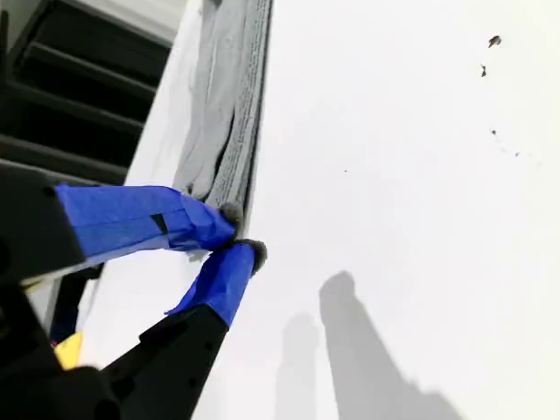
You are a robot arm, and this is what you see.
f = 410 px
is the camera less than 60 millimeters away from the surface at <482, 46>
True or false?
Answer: false
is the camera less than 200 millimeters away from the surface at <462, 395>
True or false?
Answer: true
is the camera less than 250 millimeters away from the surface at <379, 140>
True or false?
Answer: true
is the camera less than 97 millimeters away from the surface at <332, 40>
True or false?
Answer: false
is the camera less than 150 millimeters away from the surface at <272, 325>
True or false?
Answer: false
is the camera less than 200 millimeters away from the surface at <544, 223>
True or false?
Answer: true
